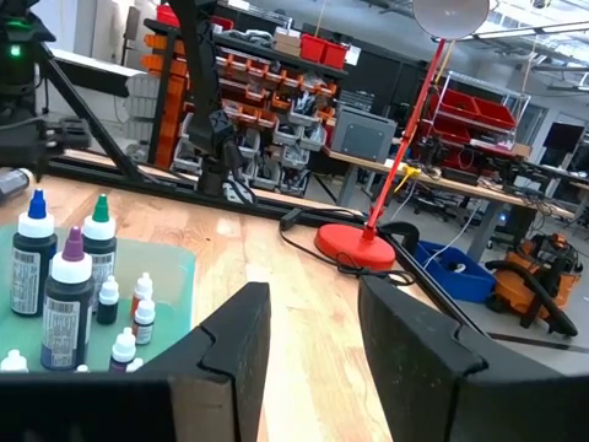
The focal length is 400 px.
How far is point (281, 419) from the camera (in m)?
0.328
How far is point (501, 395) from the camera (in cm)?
5.0
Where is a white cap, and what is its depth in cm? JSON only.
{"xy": [123, 350], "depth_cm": 31.2}
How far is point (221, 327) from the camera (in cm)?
7.3
